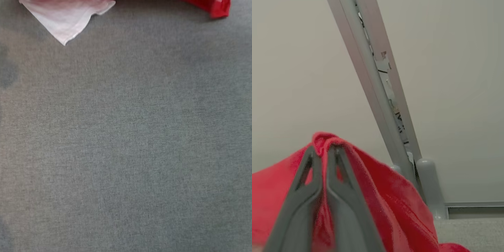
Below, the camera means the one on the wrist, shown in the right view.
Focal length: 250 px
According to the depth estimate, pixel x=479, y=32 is 36.2 centimeters from the camera.
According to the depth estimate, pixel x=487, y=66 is 38.8 centimeters from the camera.
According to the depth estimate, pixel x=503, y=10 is 34.4 centimeters from the camera.
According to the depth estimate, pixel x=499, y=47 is 37.1 centimeters from the camera.
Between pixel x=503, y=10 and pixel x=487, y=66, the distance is 7.3 centimeters.
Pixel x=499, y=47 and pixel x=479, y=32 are 3.4 centimeters apart.
